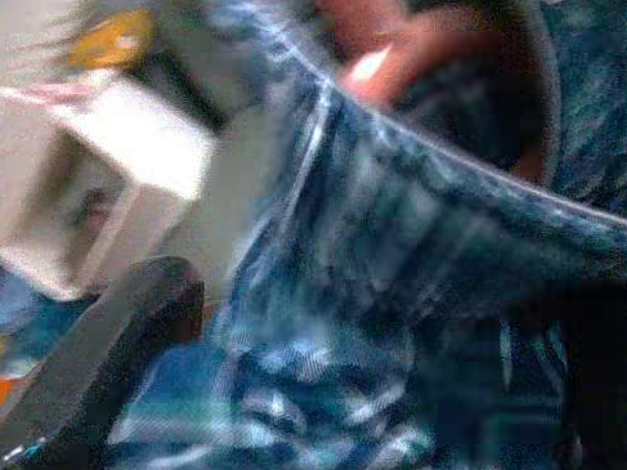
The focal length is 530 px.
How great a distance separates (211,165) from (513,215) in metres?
1.010

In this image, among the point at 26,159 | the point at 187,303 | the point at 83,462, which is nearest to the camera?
the point at 83,462

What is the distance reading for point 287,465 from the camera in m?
0.062

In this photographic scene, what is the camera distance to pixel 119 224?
0.958 metres

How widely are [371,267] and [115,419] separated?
0.121 ft

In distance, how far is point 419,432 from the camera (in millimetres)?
70

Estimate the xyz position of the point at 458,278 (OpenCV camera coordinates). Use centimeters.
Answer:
(1.9, 0.6, 7.0)

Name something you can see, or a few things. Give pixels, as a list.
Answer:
- reddish-brown hanger [407, 47]

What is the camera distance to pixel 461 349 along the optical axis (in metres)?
0.076

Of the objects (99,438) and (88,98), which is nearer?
(99,438)

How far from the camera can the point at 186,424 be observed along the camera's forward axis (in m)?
0.063

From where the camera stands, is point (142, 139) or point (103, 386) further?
point (142, 139)

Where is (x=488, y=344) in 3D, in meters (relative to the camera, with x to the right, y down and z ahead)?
(0.026, 0.016, 0.076)

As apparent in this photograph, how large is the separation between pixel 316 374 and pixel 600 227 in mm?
40

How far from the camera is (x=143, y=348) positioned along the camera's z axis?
68 millimetres

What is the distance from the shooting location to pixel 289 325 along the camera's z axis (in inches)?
3.02

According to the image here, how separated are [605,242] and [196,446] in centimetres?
5.5

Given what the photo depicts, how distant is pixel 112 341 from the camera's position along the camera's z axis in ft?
0.214
